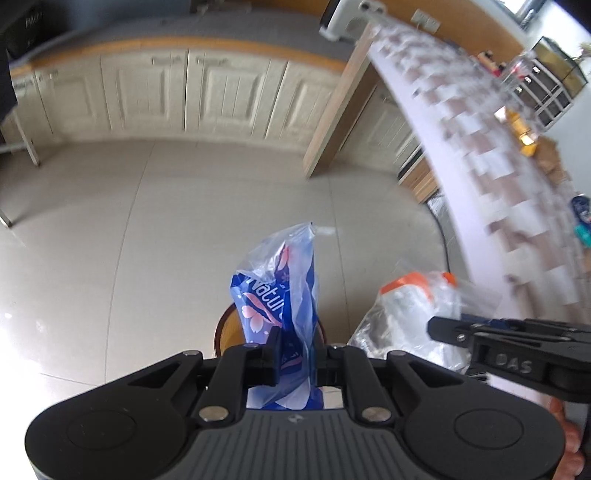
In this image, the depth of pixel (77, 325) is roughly 65 centimetres.
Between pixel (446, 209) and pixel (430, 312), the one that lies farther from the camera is pixel (446, 209).
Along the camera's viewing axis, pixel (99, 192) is 84 centimetres out.
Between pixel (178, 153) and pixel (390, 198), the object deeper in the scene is pixel (390, 198).
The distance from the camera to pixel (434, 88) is 32 centimetres.
